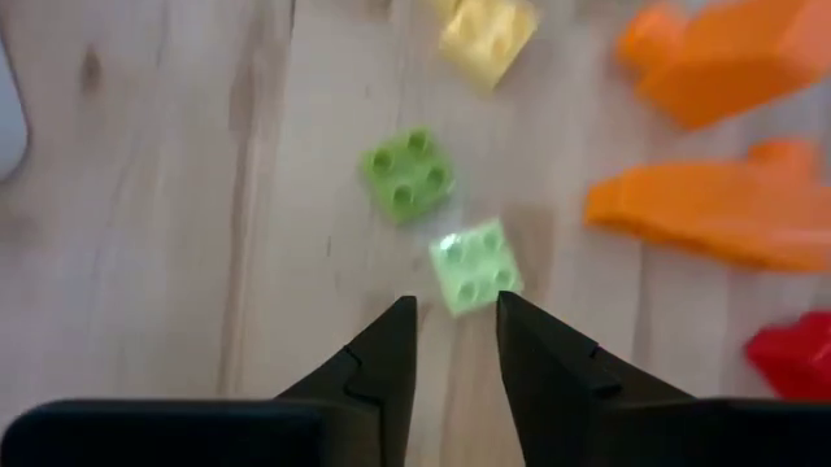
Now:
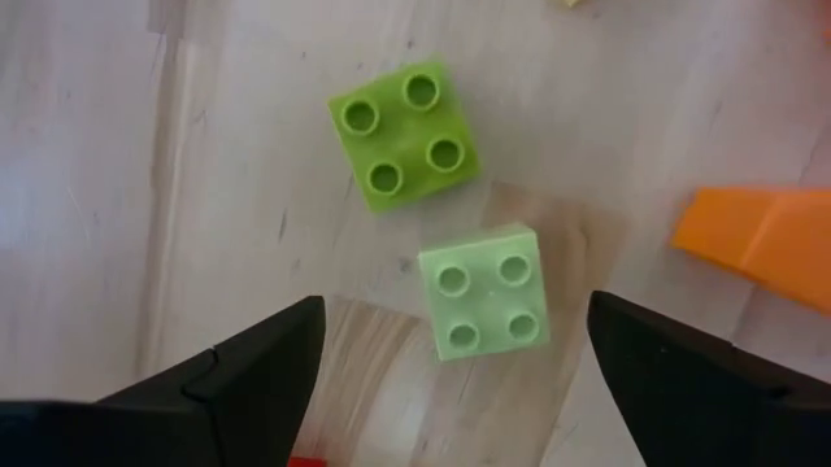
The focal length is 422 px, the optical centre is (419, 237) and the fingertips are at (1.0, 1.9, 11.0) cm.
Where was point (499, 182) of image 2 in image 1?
[468, 197]
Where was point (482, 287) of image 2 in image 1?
[474, 255]
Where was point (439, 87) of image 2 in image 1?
[427, 138]
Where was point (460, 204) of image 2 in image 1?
[447, 215]
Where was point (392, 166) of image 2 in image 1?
[406, 187]
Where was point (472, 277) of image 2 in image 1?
[467, 250]
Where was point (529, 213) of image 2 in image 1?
[491, 214]
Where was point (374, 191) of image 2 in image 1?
[397, 203]
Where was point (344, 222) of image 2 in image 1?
[372, 238]
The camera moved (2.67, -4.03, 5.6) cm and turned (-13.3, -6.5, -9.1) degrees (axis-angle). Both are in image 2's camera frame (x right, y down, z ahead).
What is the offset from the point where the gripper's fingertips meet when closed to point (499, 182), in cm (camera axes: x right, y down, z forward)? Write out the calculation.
In image 1: (468, 197)
Lens distortion: small
Corrected for the turn = (468, 197) rotated by (13.3, 6.5, 9.1) degrees = (535, 105)
Disparity in y = 105 - 182 = -77 px
Pixels from centre = 105 - 237 = -132 px
Depth = (focal length × move down - pixels from centre × move ahead) / disparity = (422 × (-4.03) - (-132) × 5.6) / (-77) = (-1700.66 - (-739.2)) / (-77) = -961.46 / (-77) = 12.5 cm
Right of the camera = (x - centre x) × depth / focal length = (499 - 419) × 12.5 / 422 = 2.4 cm
Down from the camera = (y - centre y) × depth / focal length = (182 - 237) × 12.5 / 422 = -1.6 cm
Offset = (right, down, depth) - fingertips = (2.4, -1.6, 12.5) - (1.0, 1.9, 11.0) = (1.4, -3.5, 1.5) cm
Between the fingers? no
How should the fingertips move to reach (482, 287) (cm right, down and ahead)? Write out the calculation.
In image 1: (474, 255)
Lens distortion: small
Corrected for the turn = (474, 255) rotated by (13.3, 6.5, 9.1) degrees = (529, 169)
Disparity in y = 169 - 287 = -118 px
Pixels from centre = 169 - 237 = -68 px
Depth = (focal length × move down - pixels from centre × move ahead) / disparity = (422 × (-4.03) - (-68) × 5.6) / (-118) = (-1700.66 - (-380.8)) / (-118) = -1319.86 / (-118) = 11.2 cm
Right of the camera = (x - centre x) × depth / focal length = (482 - 419) × 11.2 / 422 = 1.7 cm
Down from the camera = (y - centre y) × depth / focal length = (287 - 237) × 11.2 / 422 = 1.3 cm
Offset = (right, down, depth) - fingertips = (1.7, 1.3, 11.2) - (1.0, 1.9, 11.0) = (0.7, -0.6, 0.2) cm
Between the fingers? yes
